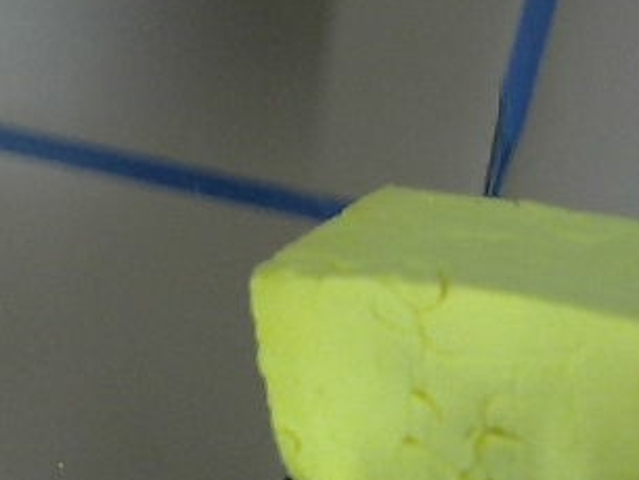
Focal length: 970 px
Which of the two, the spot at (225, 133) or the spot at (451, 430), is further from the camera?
the spot at (225, 133)
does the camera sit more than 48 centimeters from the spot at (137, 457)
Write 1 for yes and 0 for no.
0
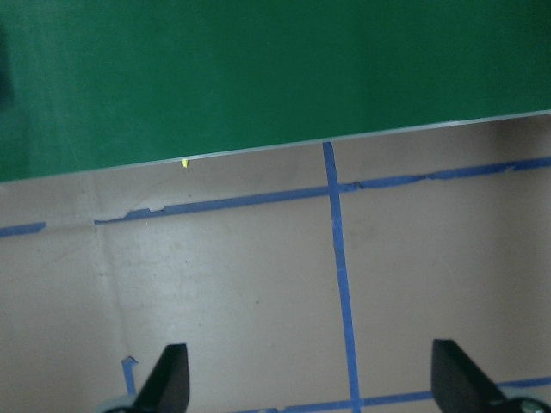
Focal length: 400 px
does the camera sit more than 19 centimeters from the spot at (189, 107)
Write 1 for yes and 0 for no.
1
